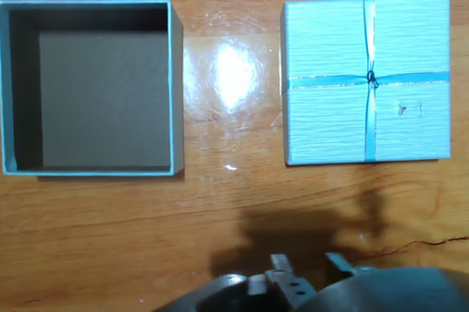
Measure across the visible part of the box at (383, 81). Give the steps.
Physical span: about 15.4 cm
Opposite edges: (281, 82), (449, 81)
Apparent span = sqrt((449 - 281)^2 + (82 - 81)^2) = 168 px
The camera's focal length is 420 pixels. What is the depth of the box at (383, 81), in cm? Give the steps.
Depth = focal length * physical span / apparent span = 420 * 15.4 / 168 = 38.5 cm
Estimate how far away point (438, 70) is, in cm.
38.9
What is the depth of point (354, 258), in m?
0.436
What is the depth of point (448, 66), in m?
0.389
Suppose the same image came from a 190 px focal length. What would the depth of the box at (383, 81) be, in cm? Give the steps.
Depth = focal length * physical span / apparent span = 190 * 15.4 / 168 = 17.4 cm
